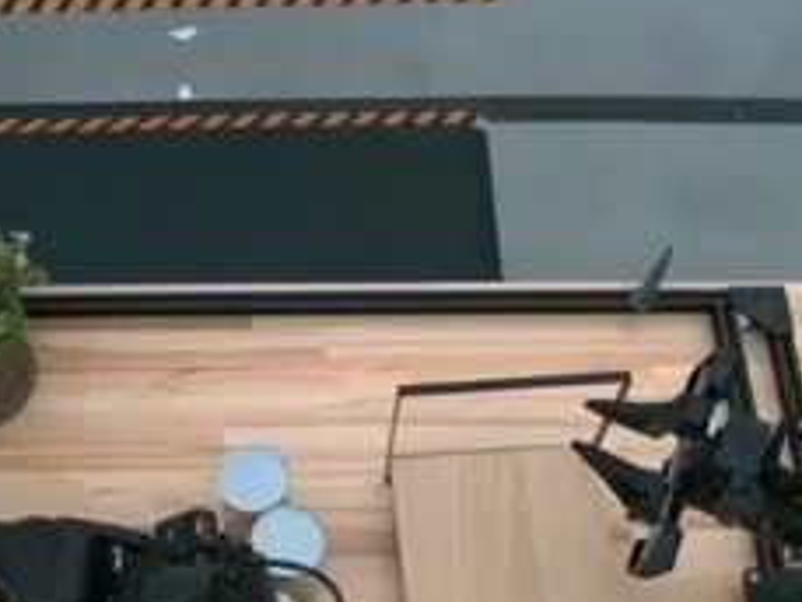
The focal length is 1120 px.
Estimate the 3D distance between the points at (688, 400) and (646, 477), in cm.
6.8
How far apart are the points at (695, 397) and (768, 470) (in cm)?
7.7
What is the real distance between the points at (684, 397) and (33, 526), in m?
0.492
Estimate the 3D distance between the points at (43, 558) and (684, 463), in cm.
48.2
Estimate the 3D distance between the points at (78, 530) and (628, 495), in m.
0.422
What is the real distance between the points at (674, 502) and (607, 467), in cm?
5.6
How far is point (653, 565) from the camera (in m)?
0.819
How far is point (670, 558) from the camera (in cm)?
81.6
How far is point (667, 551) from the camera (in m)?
0.817
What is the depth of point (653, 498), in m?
0.829
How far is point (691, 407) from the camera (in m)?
0.856
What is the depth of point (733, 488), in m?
0.785
